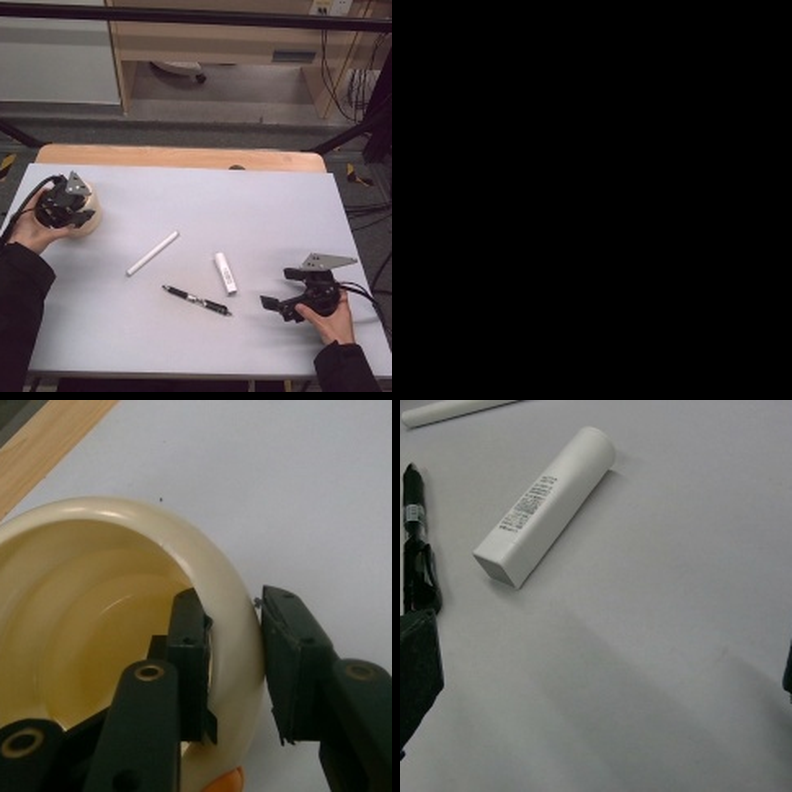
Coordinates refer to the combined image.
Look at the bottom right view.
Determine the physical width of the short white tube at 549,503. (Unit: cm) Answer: 2.4 cm
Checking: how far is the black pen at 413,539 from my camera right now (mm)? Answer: 185 mm
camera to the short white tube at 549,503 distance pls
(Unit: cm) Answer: 15.8 cm
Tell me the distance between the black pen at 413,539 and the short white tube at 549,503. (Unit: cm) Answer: 7.8 cm
